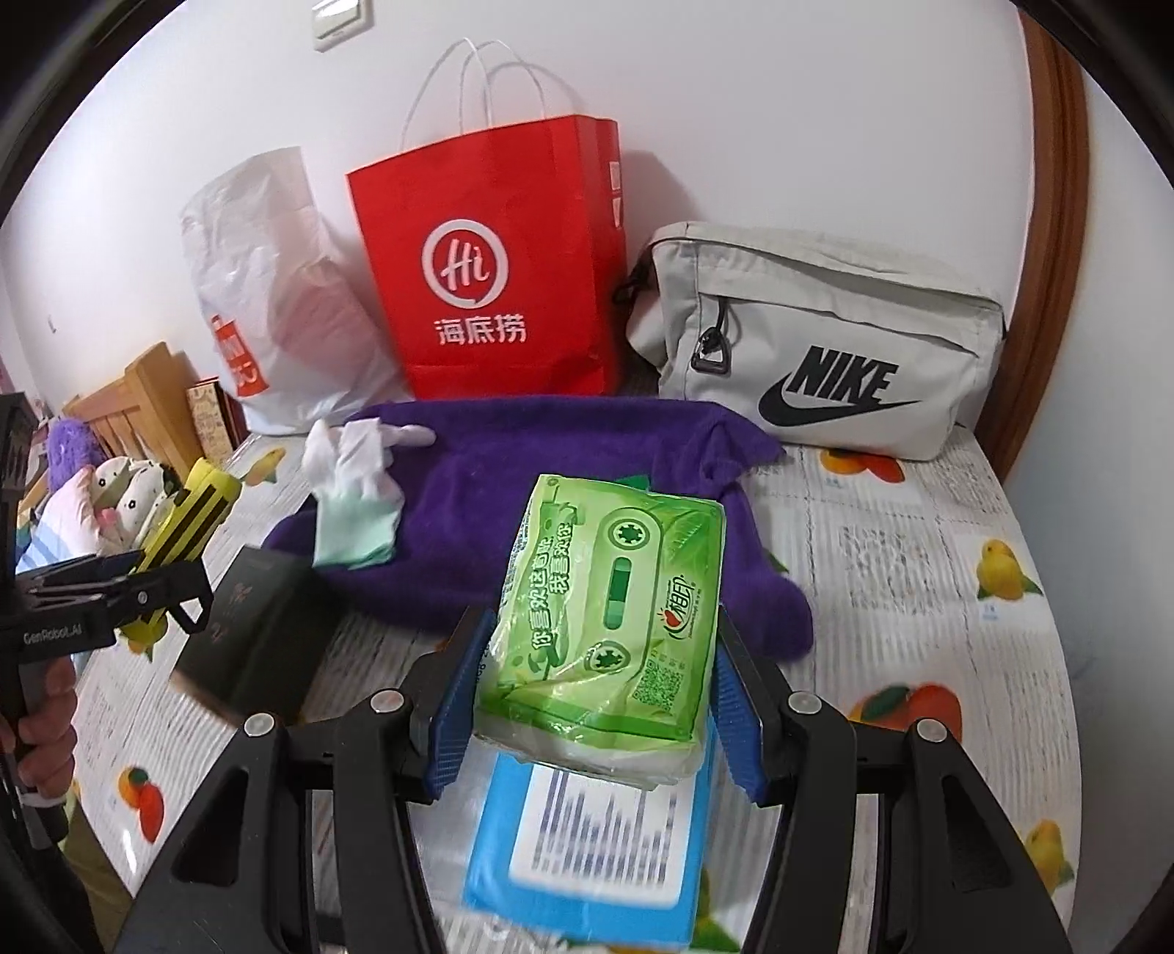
Q1. Does the left half of the photo contain more or less of the grey Nike bag at [833, 343] than the right half? Return JSON.
A1. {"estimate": "less"}

Q2. Would turning the camera right swing it away from or toward the grey Nike bag at [833, 343]? Return JSON.
A2. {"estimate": "toward"}

